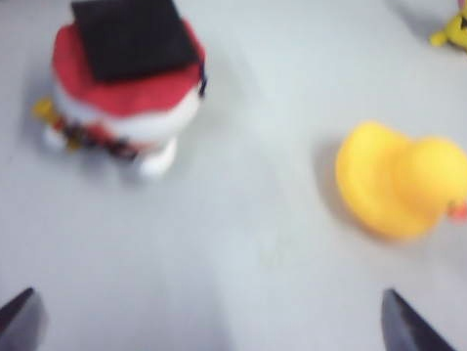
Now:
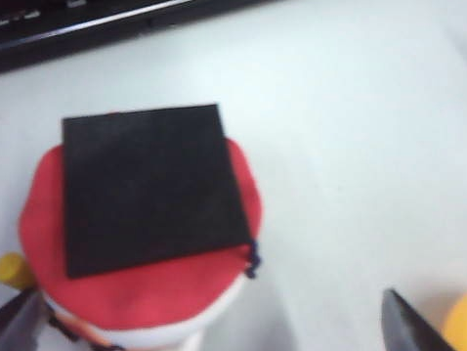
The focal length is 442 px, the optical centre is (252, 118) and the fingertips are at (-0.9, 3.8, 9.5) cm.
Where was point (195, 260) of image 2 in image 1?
[168, 78]
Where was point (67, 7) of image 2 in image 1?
out of view
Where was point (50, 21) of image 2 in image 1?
out of view
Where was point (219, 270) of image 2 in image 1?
[182, 84]
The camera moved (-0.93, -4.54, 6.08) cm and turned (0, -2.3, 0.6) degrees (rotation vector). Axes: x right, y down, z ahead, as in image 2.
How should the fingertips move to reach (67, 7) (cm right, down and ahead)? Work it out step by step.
In image 1: out of view, so can't triangulate
Depth ≈ 16.1 cm
Right of the camera = (x - centre x) * depth / focal length = (67 - 252) * 16.1 / 442 = -6.7 cm
Down from the camera = (y - centre y) * depth / focal length = (7 - 118) * 16.1 / 442 = -4.0 cm
From the fingertips = (right, down, depth) - fingertips = (-6.7, -4.0, 16.1) - (-0.9, 3.8, 9.5) = (-5.8, -7.8, 6.6) cm
Between the fingers? no
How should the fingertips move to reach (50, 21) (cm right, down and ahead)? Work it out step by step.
In image 1: out of view, so can't triangulate
Depth ≈ 15.7 cm
Right of the camera = (x - centre x) * depth / focal length = (50 - 252) * 15.7 / 442 = -7.2 cm
Down from the camera = (y - centre y) * depth / focal length = (21 - 118) * 15.7 / 442 = -3.4 cm
From the fingertips = (right, down, depth) - fingertips = (-7.2, -3.4, 15.7) - (-0.9, 3.8, 9.5) = (-6.3, -7.2, 6.2) cm
Between the fingers? no
